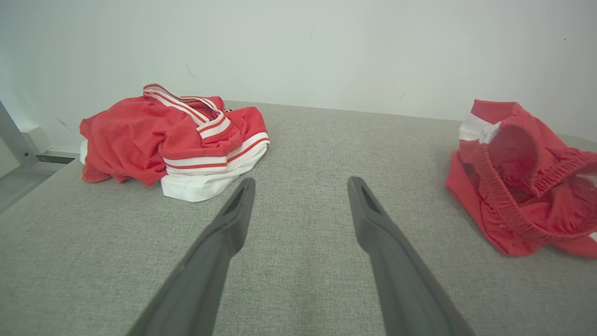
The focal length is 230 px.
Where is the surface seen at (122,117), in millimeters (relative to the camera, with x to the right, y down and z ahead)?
(-211, -74, 263)

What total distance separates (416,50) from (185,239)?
2.177 feet

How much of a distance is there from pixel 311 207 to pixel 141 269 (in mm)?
156

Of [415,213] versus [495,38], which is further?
[495,38]

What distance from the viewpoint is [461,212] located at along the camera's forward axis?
0.237 metres

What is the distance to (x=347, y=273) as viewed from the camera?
0.609 ft

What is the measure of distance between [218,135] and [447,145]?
341mm

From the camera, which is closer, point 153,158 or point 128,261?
point 128,261

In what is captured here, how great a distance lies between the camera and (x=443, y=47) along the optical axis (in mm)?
558

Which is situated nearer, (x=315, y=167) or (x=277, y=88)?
(x=315, y=167)

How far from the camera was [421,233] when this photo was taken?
215 mm

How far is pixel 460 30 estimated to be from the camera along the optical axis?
534 mm

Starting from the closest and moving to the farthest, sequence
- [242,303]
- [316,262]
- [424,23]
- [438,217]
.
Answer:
[242,303]
[316,262]
[438,217]
[424,23]

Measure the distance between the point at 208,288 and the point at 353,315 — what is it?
140 mm

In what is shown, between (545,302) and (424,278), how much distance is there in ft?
0.724

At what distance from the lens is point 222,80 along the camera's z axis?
2.054 feet

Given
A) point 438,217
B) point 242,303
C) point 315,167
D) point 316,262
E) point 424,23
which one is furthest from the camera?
point 424,23

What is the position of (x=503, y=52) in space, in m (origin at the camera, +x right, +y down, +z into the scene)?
(0.530, -0.327, 0.553)

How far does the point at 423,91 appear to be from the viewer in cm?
61.9

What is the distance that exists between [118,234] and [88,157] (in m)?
0.105

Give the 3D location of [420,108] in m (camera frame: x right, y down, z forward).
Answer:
(0.352, -0.205, 0.645)

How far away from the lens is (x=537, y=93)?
60.0cm

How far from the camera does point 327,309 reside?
167 mm
